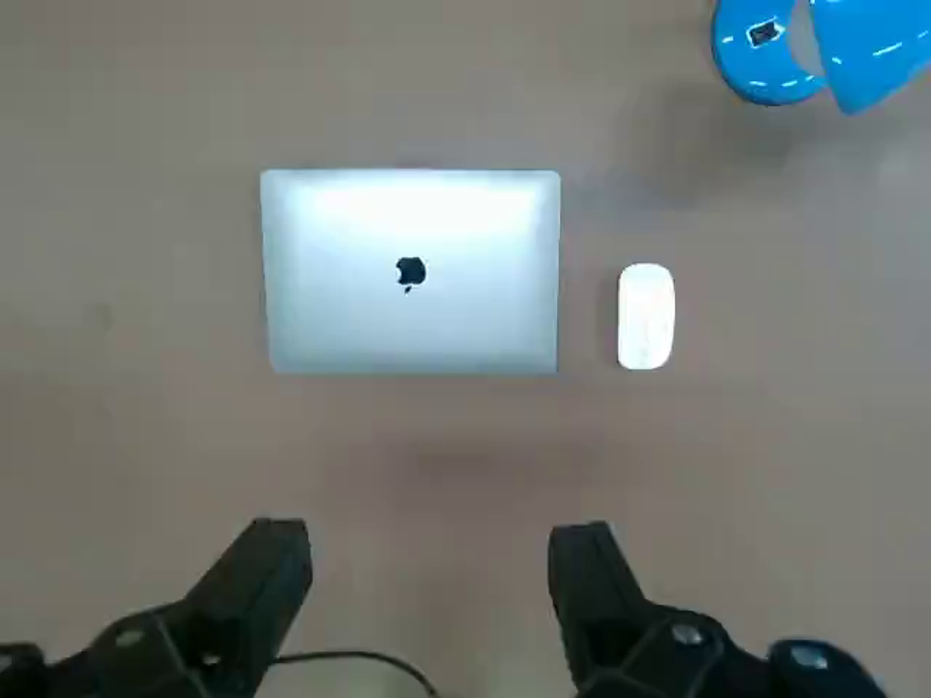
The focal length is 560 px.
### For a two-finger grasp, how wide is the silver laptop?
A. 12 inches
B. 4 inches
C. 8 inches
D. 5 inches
C. 8 inches

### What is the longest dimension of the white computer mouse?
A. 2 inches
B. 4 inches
B. 4 inches

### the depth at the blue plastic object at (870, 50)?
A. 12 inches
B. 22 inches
A. 12 inches

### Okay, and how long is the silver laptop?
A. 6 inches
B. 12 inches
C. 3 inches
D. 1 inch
B. 12 inches

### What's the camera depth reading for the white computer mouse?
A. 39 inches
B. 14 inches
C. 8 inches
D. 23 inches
D. 23 inches

